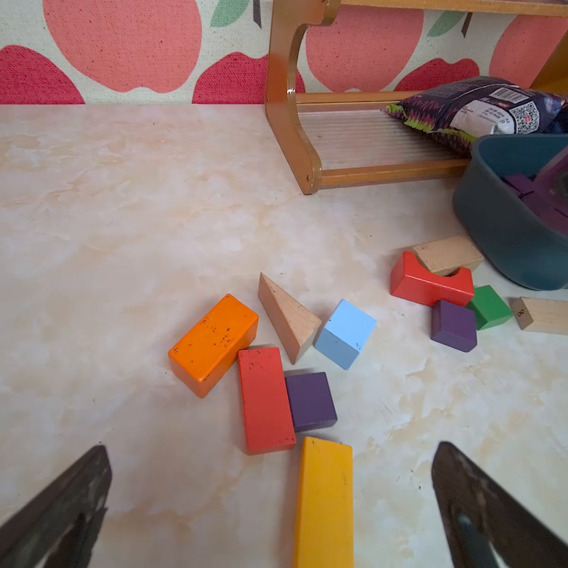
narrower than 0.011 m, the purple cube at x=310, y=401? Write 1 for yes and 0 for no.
0
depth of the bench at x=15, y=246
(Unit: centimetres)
27.4 cm
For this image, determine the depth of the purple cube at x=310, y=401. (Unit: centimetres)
20.6 cm
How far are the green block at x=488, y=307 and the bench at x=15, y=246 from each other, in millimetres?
404 mm
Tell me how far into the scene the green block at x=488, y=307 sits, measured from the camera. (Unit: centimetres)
26.4 cm
